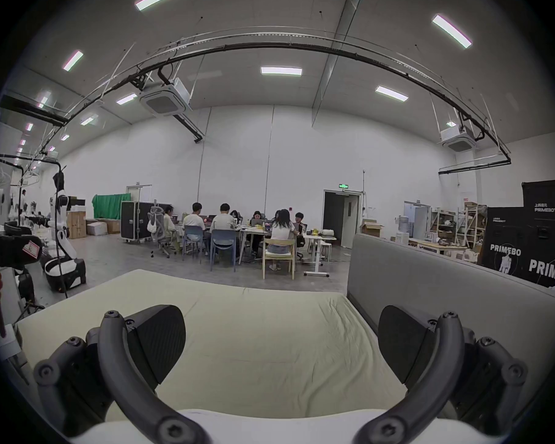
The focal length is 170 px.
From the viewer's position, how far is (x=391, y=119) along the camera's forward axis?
221.28 inches

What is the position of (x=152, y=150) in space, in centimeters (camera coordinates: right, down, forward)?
(-552.2, -318.4, 603.4)

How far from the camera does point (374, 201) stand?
20.191 ft

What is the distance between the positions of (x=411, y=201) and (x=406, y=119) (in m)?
3.66

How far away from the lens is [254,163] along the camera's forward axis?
6.08 metres

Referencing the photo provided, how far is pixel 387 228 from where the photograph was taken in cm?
621.0

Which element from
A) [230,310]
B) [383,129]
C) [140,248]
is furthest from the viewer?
[383,129]

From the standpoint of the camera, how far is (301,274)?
10.921ft

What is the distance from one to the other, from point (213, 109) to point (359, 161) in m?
6.34

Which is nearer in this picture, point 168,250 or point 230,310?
point 230,310

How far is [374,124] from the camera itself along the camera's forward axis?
603.7cm

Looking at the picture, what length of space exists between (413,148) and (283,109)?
20.303 feet

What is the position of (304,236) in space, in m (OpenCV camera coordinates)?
(0.549, 0.283, 3.442)

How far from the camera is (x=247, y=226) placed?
4.37 meters

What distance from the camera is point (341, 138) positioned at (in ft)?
19.89

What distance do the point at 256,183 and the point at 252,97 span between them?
3428 millimetres

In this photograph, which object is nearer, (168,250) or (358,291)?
(358,291)

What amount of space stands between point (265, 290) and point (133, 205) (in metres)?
5.14

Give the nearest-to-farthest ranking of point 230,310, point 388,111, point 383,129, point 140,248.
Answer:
1. point 230,310
2. point 140,248
3. point 388,111
4. point 383,129

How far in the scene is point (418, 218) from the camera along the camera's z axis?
663.2cm

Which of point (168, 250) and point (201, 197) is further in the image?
point (201, 197)

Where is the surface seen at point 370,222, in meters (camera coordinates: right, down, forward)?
(3.464, 0.002, 5.866)

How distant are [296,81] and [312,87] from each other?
1.990 feet
